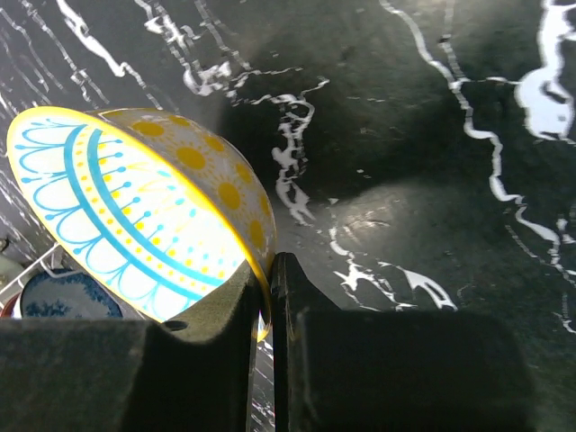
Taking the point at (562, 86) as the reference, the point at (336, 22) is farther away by 2.3 centimeters.
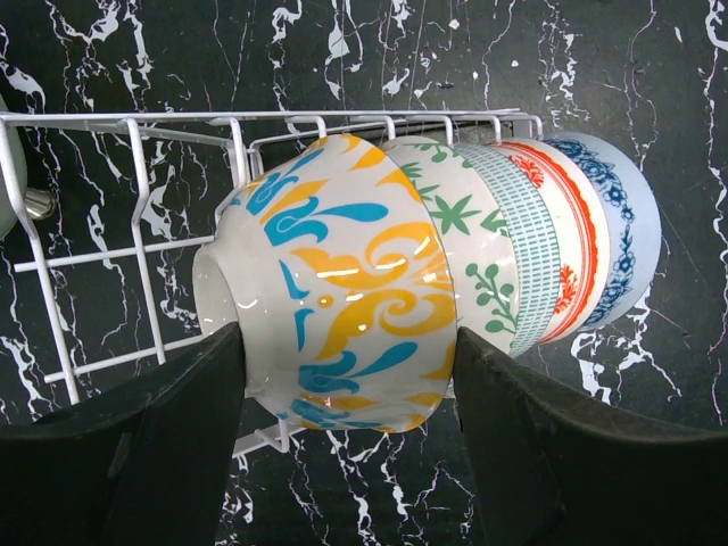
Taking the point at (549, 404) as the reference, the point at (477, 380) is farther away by 3.1 centimeters.
